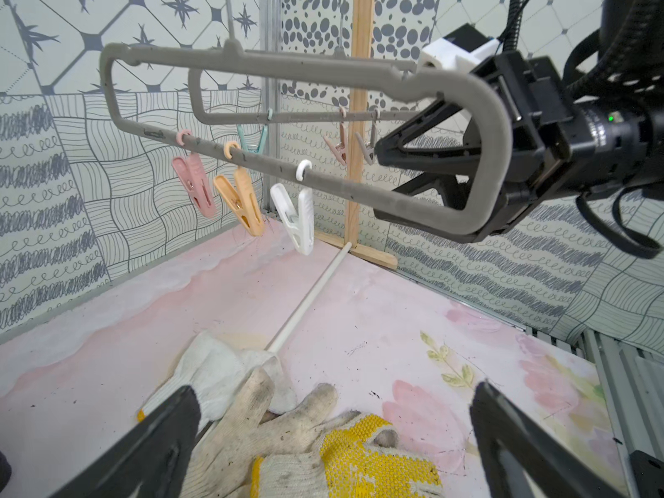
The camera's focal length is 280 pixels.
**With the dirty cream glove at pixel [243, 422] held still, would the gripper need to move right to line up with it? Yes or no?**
no

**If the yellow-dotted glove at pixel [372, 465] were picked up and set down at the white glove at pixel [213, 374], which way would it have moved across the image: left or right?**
left

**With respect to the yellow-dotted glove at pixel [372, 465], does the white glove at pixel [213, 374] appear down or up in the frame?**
up

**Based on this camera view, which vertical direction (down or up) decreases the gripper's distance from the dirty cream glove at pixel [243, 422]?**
down

